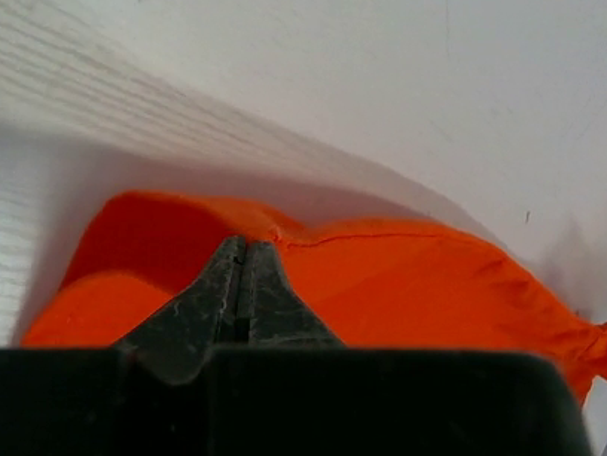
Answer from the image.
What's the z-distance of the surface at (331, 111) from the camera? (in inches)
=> approx. 9.8 in
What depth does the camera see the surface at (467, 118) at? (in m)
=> approx. 0.324 m
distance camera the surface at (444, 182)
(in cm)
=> approx. 33.2 cm
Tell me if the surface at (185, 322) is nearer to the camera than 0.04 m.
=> no
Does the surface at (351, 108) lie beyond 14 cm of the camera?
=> yes
